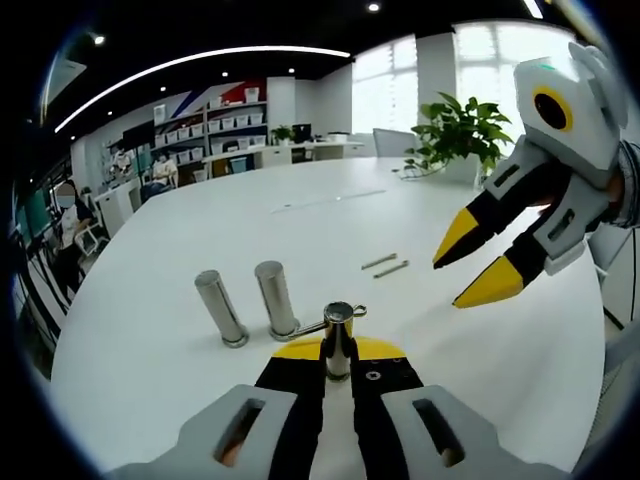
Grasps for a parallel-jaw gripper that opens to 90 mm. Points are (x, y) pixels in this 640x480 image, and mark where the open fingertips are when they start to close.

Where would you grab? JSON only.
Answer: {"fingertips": [[197, 320], [244, 298]]}

